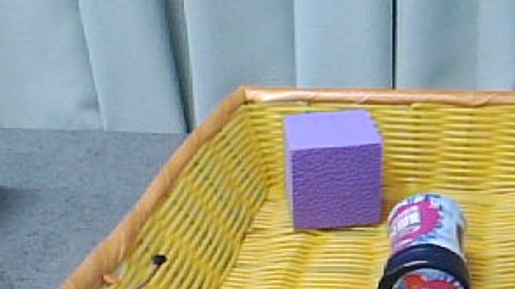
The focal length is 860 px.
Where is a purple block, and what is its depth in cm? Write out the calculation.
Location: (333, 148)
Opposite edges: (332, 113), (335, 227)
Span in pixels = sqrt((335 - 332)^2 + (227 - 113)^2) = 114 px
True span ≈ 7.8 cm
Distance from the camera = focal length * true span / span in pixels = 860 * 7.8 / 114 = 58.8 cm
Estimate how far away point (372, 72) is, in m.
0.738
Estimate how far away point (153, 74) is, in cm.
78.6
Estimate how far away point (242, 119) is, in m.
0.621
